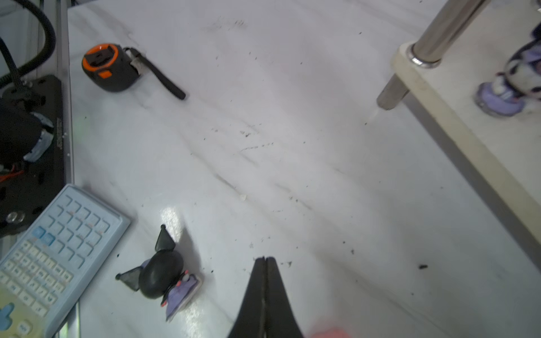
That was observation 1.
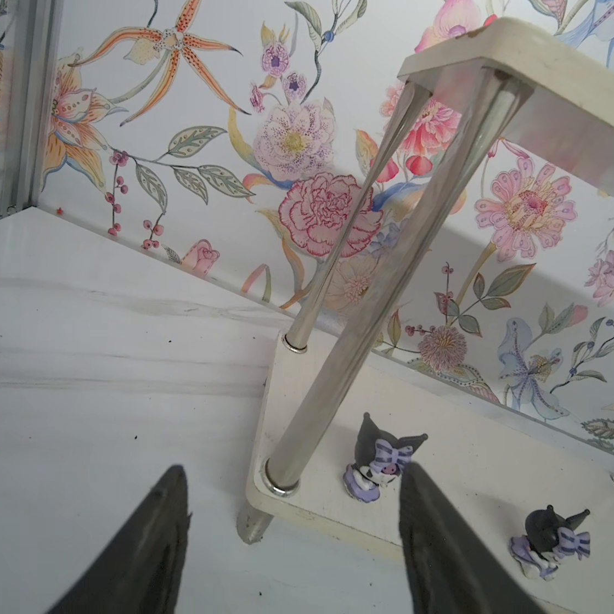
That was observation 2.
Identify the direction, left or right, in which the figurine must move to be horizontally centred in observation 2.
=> Left.
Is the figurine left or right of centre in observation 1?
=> Left.
